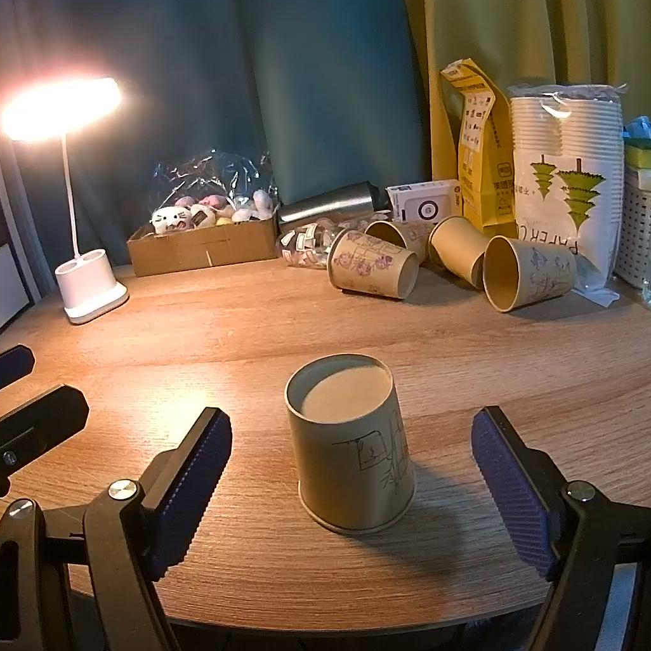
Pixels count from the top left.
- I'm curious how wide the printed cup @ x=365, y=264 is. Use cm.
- About 6.2cm.
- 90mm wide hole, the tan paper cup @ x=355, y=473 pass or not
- Yes.
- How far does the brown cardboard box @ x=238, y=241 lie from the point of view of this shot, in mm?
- About 580mm.
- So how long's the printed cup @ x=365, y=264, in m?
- About 0.101m.
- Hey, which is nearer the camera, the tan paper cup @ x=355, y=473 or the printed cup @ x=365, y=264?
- The tan paper cup.
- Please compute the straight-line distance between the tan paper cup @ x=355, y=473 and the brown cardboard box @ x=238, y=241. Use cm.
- About 47.7cm.
